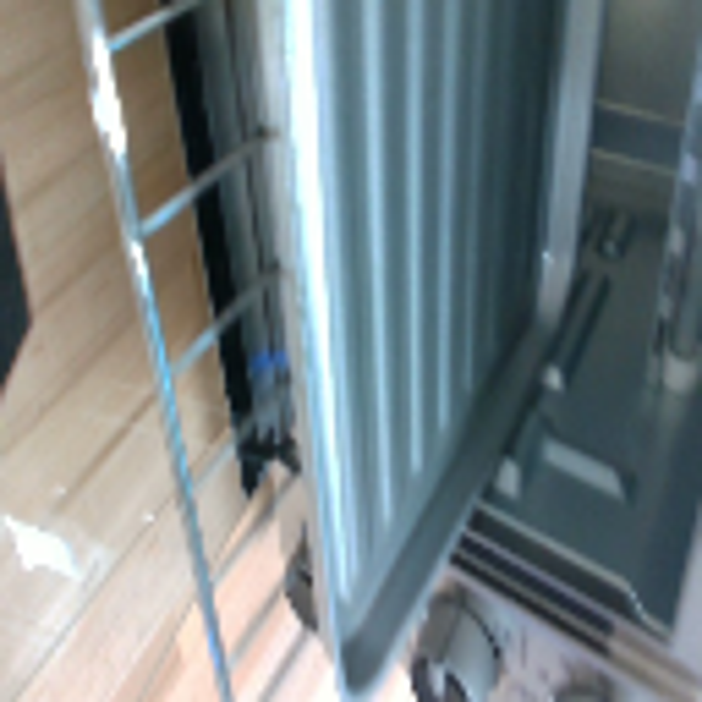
> Check whether the distance from the camera to the spot at pixel [85, 523] is below 380mm.
yes
> Check whether the distance from the camera to the spot at pixel [79, 414] is below 180mm.
no
> Check whether the distance from the camera to the spot at pixel [501, 139] is below 560mm.
yes
> Check whether the distance from the camera to the spot at pixel [540, 117] is below 200mm.
no
> Check whether the distance from the camera to the spot at pixel [567, 359] is below 200mm.
no
> Check whether the distance from the camera to the spot at pixel [348, 573] is below 400mm.
yes
> The spot at pixel [189, 457] is how far from the camera? Report lengths in mm. Number only.
298
